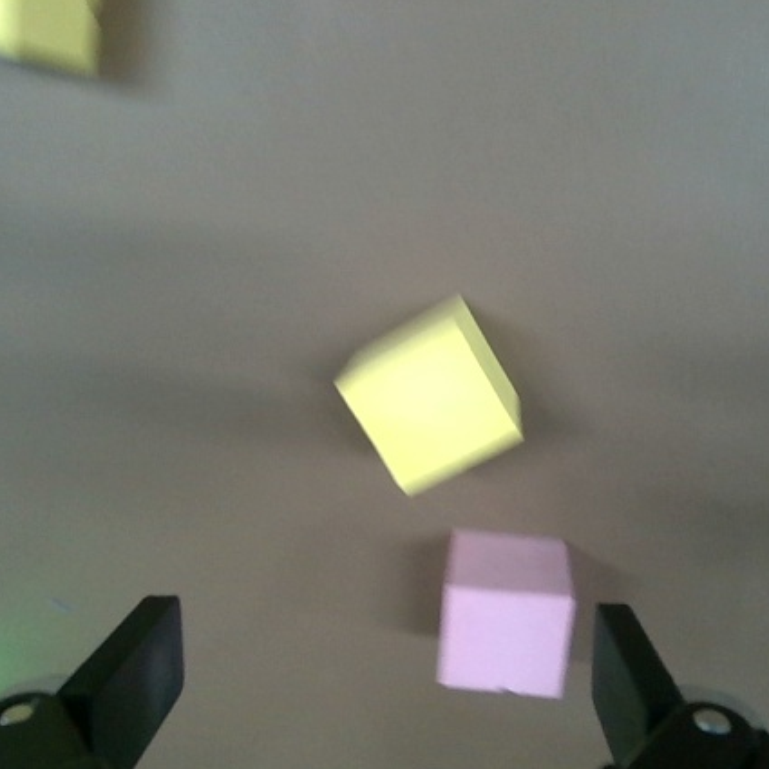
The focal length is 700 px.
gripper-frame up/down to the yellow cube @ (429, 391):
4.0 cm up
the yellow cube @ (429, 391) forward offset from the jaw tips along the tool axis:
15.9 cm
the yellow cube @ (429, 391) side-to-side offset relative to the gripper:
0.9 cm right
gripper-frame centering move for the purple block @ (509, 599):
4.8 cm right, 6.5 cm down
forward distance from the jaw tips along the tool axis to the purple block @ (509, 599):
17.6 cm
